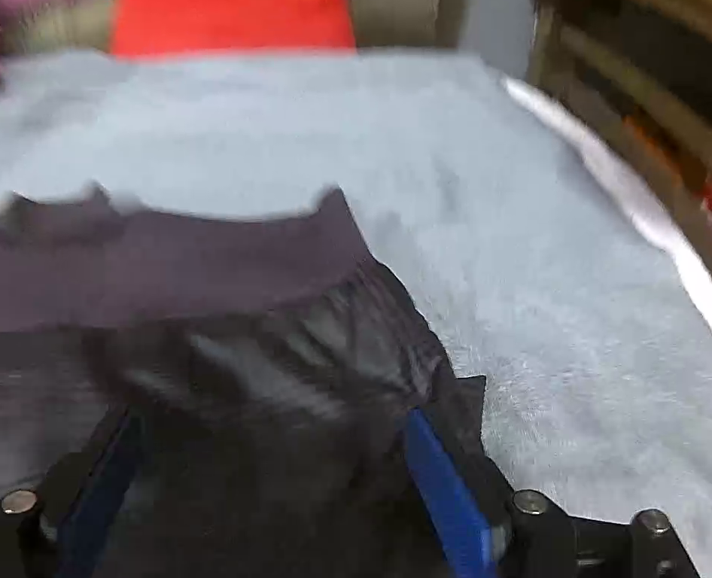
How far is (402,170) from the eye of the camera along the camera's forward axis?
0.38 metres

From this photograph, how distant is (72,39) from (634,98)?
1.13 metres

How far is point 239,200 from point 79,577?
312 millimetres

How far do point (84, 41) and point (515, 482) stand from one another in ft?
3.52

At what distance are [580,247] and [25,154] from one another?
0.55 meters

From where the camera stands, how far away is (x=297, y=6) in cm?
60.6

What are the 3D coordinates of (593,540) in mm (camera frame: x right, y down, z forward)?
(49, 48, 72)

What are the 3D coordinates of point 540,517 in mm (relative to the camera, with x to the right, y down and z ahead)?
(36, 41, 73)

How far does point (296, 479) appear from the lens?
16.7 cm

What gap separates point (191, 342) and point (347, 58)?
502 millimetres

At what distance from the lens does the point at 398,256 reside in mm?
306

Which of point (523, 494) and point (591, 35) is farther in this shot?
point (591, 35)

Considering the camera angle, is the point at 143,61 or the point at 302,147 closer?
the point at 302,147

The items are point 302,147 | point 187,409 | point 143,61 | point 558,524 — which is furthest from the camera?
point 143,61

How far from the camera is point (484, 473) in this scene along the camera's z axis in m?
0.09

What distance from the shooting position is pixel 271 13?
600 millimetres

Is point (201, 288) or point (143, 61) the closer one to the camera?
point (201, 288)

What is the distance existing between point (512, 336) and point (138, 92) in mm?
511

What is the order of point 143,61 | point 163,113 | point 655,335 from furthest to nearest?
point 143,61, point 163,113, point 655,335

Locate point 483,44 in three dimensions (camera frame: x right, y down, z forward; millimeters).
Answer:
(297, -518, 874)

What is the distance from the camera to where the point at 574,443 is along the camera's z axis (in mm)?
222

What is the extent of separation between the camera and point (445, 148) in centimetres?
40.9

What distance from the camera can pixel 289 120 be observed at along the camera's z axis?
43.6 cm
